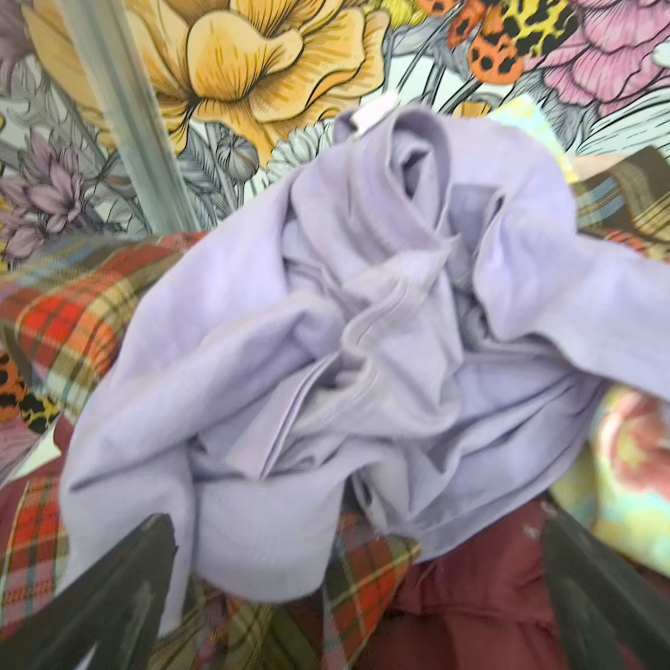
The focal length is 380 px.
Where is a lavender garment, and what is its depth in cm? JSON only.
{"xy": [390, 337], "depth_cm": 13.3}
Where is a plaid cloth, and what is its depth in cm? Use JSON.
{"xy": [640, 209], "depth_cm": 26.0}
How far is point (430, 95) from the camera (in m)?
0.38
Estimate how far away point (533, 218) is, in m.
0.20
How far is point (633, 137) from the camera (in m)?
0.38
